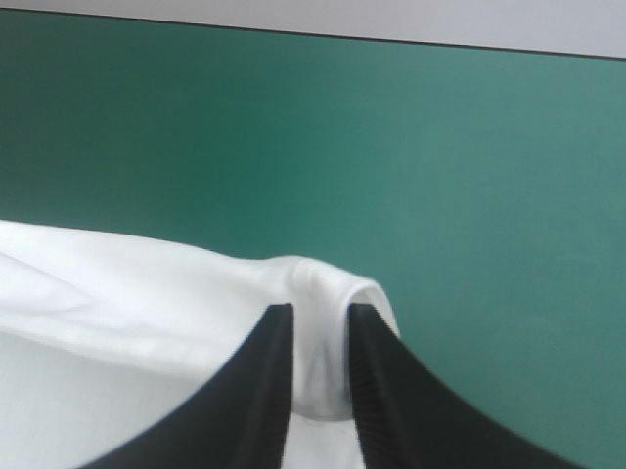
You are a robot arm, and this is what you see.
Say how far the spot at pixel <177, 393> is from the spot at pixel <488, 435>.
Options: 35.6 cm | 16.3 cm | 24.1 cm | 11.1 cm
16.3 cm
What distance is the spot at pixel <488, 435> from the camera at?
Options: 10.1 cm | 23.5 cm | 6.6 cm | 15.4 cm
6.6 cm
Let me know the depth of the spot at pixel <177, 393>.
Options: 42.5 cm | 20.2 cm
20.2 cm
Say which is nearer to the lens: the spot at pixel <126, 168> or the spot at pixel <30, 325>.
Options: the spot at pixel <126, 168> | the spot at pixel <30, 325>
the spot at pixel <30, 325>
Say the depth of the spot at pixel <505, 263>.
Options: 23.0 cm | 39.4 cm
23.0 cm
